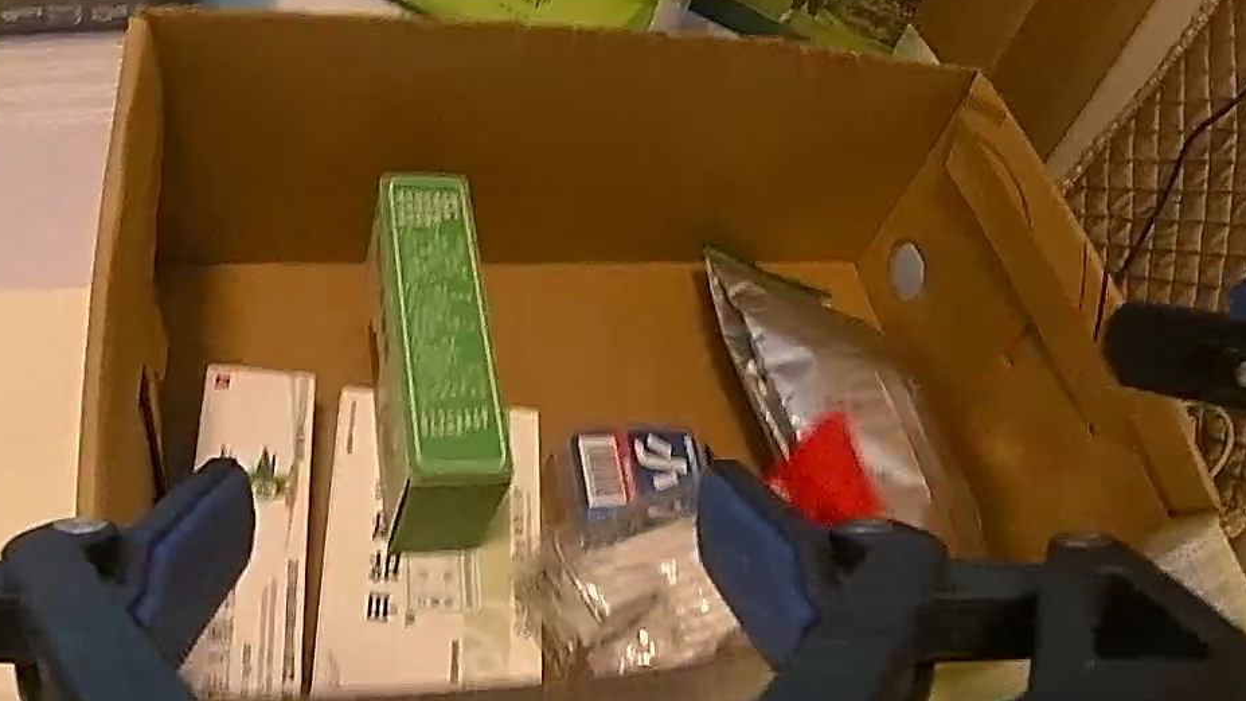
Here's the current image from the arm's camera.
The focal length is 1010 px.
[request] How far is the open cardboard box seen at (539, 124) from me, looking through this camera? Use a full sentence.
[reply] The distance from the camera to the open cardboard box seen at (539, 124) is 0.368 m.
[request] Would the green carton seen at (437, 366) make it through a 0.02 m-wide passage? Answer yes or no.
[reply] No
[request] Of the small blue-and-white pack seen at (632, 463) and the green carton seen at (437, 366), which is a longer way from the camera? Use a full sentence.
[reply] When the small blue-and-white pack seen at (632, 463) and the green carton seen at (437, 366) are compared by camera distance, the farther is the small blue-and-white pack.
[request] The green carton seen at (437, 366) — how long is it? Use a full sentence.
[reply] The real-world length of the green carton seen at (437, 366) comes to approximately 0.127 m.
